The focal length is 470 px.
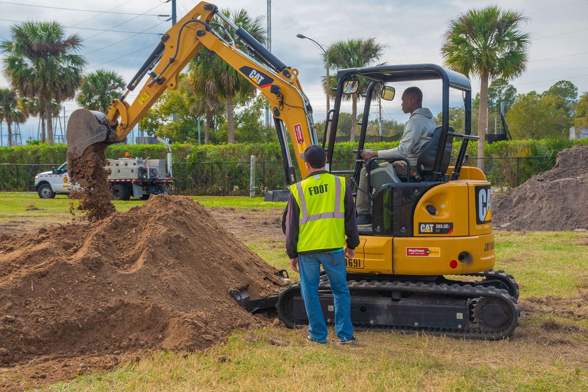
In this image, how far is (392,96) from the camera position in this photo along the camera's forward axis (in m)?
5.48

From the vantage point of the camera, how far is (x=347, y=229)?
462cm

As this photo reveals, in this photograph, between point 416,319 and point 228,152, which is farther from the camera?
point 228,152

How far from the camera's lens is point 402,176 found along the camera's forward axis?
16.8ft

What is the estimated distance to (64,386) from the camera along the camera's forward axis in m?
3.63

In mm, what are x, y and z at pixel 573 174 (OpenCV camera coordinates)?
(8418, -659, 14070)

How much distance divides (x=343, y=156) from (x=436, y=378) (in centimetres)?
1971

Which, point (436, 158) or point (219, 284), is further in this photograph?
point (219, 284)

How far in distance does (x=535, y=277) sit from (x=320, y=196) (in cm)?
485

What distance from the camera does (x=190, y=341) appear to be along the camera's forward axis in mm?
4434

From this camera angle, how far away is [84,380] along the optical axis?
3.75m

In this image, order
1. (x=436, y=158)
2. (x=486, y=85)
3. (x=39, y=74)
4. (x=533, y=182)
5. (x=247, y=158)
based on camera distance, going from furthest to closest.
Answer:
(x=39, y=74) > (x=247, y=158) > (x=486, y=85) > (x=533, y=182) > (x=436, y=158)

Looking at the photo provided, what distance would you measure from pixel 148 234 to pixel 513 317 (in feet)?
13.9

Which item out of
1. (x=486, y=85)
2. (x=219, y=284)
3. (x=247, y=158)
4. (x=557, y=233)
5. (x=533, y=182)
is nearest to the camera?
(x=219, y=284)

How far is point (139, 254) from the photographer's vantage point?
18.4ft

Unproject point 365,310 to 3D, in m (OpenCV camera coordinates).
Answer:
(0.78, 1.26, 5.12)

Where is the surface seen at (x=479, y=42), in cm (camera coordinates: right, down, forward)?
(829, -684, 2086)

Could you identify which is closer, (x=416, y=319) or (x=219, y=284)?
(x=416, y=319)

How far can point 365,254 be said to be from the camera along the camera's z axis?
16.5 feet

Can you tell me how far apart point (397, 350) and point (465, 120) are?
2.92 meters

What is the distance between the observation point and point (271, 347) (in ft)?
14.8

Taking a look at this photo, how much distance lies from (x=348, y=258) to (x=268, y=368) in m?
1.49

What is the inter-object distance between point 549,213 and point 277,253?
8.11 m
